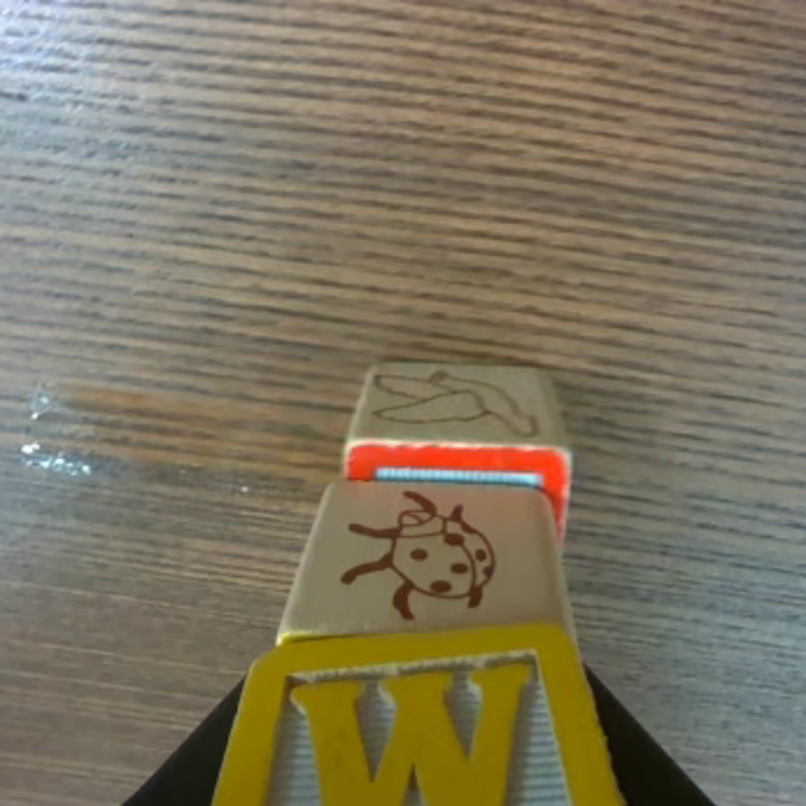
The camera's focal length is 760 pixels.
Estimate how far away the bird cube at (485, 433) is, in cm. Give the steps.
Real span: about 3.1 cm
Edges: (359, 403), (569, 454)
Apparent span = sqrt((569 - 359)^2 + (454 - 403)^2) = 216 px
Distance = focal length * real span / apparent span = 760 * 3.1 / 216 = 10.9 cm
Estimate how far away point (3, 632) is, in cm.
15.2
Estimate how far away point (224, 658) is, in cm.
15.2
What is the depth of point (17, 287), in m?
0.12
